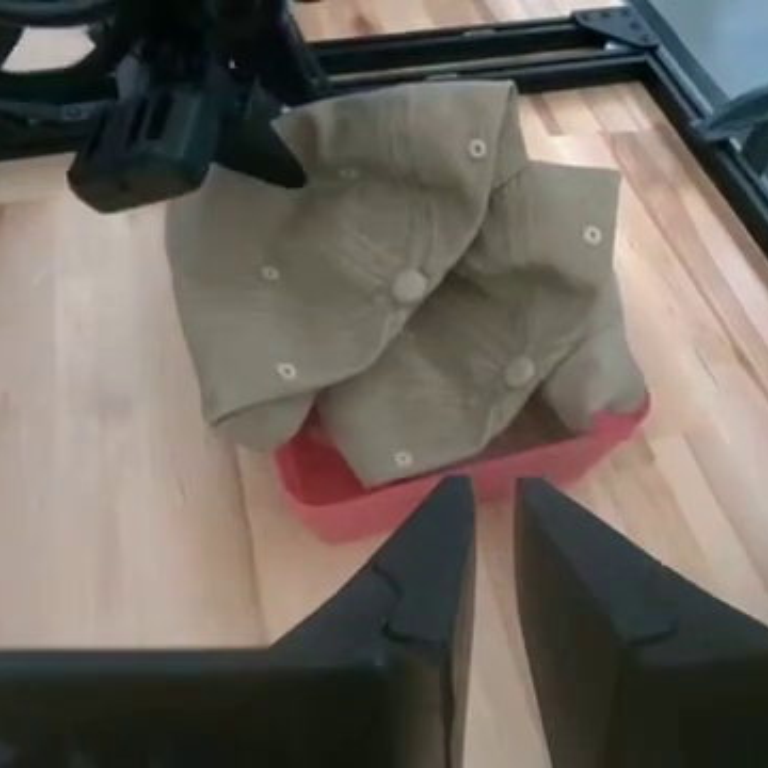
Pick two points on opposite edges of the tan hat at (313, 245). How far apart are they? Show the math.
Actual span ~ 18.1 cm
Edge pixels: (192, 355), (495, 83)
Span in pixels = sqrt((495 - 192)**2 + (355 - 83)**2) = 407 px
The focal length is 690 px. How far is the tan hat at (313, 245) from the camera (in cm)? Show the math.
Depth = focal length * actual span / span in pixels = 690 * 18.1 / 407 = 30.7 cm
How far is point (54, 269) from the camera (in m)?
0.447
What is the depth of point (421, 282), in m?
0.315
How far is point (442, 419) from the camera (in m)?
0.326
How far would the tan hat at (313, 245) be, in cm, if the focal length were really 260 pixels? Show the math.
Depth = focal length * actual span / span in pixels = 260 * 18.1 / 407 = 11.6 cm
